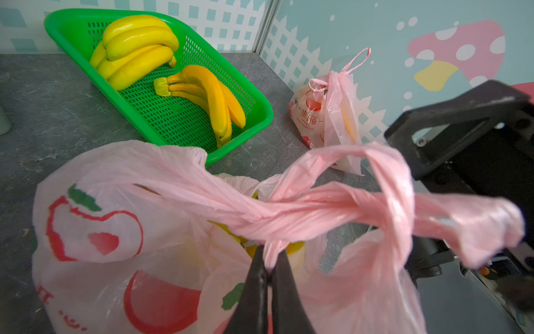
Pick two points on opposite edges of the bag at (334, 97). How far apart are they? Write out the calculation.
Actual size ≈ 17.8 cm
Endpoints: (295, 93), (357, 100)
Apparent size = √((357 - 295)² + (100 - 93)²) = 62 px
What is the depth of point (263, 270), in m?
0.08
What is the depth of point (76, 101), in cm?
34.7
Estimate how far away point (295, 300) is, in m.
0.06
